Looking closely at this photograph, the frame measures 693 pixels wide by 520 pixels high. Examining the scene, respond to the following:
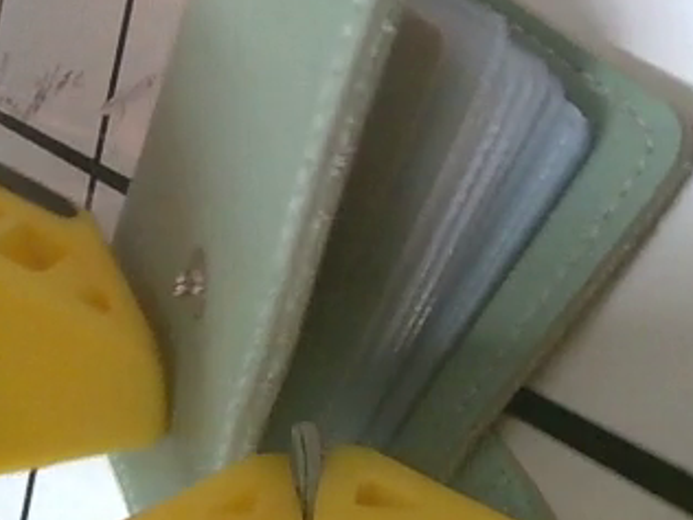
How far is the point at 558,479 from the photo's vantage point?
0.10 meters

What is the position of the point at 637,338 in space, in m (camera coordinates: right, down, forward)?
(0.030, 0.008, 0.091)

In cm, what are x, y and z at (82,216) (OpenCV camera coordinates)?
(-4.3, -0.7, 14.0)

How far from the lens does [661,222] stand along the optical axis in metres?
0.09

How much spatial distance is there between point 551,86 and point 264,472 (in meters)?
0.05

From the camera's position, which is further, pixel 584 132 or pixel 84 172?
pixel 84 172

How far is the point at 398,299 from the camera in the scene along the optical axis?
10.4 centimetres

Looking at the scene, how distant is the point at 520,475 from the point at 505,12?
0.05 metres

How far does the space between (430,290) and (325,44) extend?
0.109ft

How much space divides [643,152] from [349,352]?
43 millimetres

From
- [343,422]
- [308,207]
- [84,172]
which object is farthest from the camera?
[84,172]

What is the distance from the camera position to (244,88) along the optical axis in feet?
0.33

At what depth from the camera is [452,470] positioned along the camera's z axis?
10.6 cm

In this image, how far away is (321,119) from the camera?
0.271 feet

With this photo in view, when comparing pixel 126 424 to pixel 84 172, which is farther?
pixel 84 172

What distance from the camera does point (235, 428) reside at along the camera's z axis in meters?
0.10

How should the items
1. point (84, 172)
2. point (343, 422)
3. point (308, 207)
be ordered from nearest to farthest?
point (308, 207)
point (343, 422)
point (84, 172)

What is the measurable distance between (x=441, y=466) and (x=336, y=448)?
0.059ft

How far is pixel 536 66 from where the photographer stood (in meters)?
0.09

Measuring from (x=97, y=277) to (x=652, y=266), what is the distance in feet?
0.25

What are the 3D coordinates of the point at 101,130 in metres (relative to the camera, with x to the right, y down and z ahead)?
(-0.057, -0.030, 0.197)

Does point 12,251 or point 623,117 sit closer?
point 623,117

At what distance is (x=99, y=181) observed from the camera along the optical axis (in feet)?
0.64
